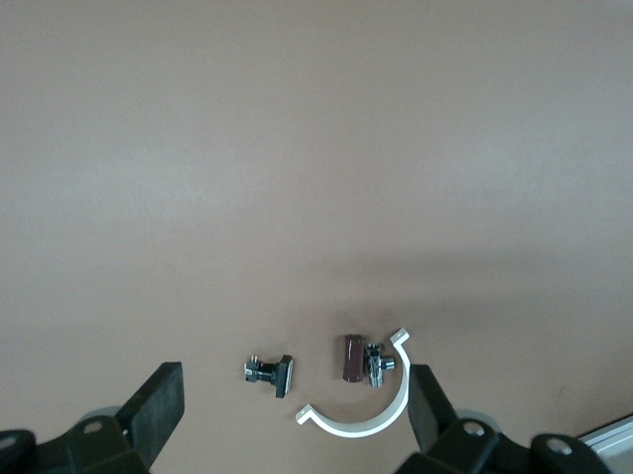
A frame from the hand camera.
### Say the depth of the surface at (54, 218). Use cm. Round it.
51cm

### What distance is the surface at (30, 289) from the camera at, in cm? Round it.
52cm

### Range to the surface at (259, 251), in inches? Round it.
21in

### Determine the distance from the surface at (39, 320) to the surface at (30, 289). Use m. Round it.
0.04m

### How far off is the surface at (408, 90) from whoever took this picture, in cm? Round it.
54cm

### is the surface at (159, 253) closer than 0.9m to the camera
yep

